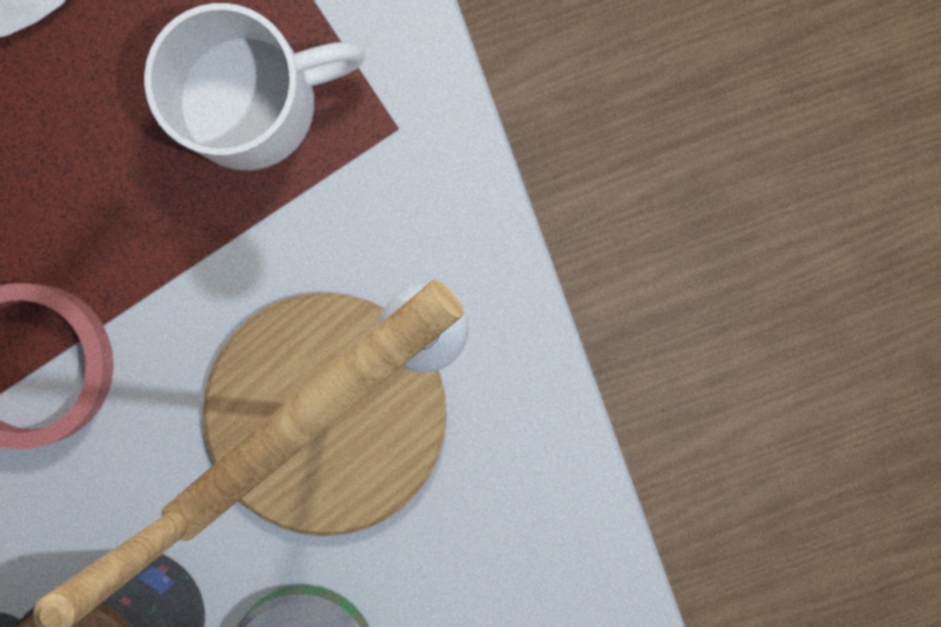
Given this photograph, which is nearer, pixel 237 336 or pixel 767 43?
pixel 237 336

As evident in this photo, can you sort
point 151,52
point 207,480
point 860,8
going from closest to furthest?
point 207,480 → point 151,52 → point 860,8

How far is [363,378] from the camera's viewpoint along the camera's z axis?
1.159 ft

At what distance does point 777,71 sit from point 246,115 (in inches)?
30.88

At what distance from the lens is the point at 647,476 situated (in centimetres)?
140.7

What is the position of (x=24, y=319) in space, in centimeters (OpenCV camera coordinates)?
(-26.3, 0.4, 78.5)

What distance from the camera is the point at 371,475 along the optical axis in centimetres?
77.2

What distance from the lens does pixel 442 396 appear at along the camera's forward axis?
2.538 ft

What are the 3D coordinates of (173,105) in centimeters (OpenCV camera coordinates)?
(-16.8, -11.8, 75.3)

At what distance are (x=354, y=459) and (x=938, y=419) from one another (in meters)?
0.847

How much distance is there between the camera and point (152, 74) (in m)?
0.707

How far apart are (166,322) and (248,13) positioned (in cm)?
19.4

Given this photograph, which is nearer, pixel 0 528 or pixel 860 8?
pixel 0 528

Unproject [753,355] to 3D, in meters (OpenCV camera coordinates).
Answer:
(0.298, 0.044, 1.406)

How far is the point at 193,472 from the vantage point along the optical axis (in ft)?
2.579

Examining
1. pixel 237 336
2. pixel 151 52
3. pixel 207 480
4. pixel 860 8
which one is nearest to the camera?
pixel 207 480

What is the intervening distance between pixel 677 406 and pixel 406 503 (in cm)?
68.2

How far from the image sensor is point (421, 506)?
2.580 ft

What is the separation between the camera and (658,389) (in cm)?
140.6

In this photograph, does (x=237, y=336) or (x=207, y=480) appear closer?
(x=207, y=480)

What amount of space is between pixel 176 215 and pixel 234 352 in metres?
0.089

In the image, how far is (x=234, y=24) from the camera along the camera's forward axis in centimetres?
73.9

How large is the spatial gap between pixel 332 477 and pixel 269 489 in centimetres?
3.8
